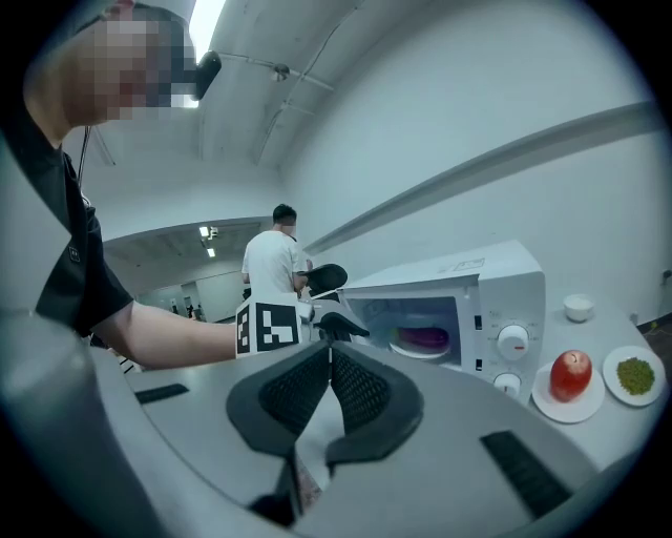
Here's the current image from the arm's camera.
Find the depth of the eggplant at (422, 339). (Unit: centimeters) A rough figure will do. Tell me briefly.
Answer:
Measured from the camera, the eggplant at (422, 339) is 34 centimeters away.
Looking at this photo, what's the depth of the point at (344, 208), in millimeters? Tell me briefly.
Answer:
In this image, the depth of the point at (344, 208) is roughly 1653 millimeters.
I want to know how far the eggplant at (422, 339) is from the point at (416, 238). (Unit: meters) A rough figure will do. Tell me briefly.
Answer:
The Euclidean distance from the eggplant at (422, 339) to the point at (416, 238) measures 1.14 meters.
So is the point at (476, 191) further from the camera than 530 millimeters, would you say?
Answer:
yes
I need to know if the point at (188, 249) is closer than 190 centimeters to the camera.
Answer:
no
